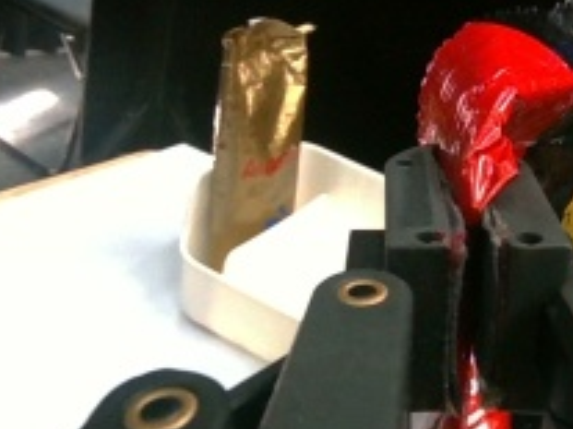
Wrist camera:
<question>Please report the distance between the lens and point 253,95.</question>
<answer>~37.4 centimetres</answer>
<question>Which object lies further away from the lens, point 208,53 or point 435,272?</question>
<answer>point 208,53</answer>
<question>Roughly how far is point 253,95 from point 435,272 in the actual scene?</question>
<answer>~31.1 centimetres</answer>
